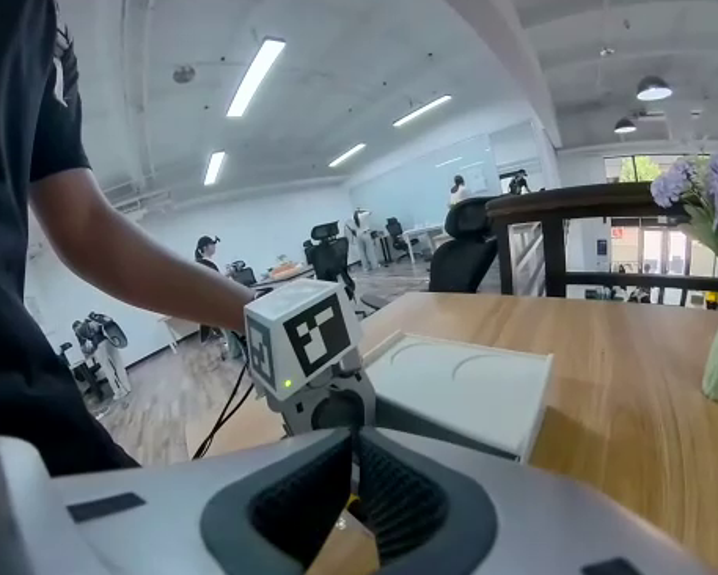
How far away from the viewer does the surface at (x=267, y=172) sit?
16.3 feet.
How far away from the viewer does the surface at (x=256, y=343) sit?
0.6 feet.
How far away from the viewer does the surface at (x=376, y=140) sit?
17.1 feet.
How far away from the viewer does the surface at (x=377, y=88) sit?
11.7 feet.
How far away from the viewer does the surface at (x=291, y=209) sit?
17.5 feet.
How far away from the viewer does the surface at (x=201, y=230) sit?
14.0 feet.
